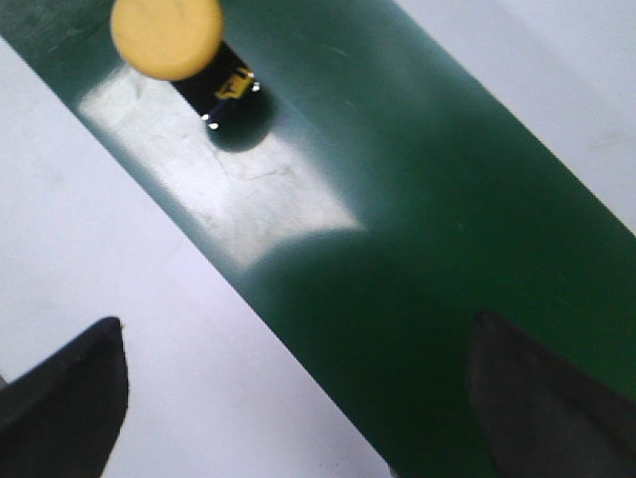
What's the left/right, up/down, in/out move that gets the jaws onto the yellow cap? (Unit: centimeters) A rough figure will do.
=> Travel 4 centimeters to the left, 7 centimeters up and 4 centimeters forward.
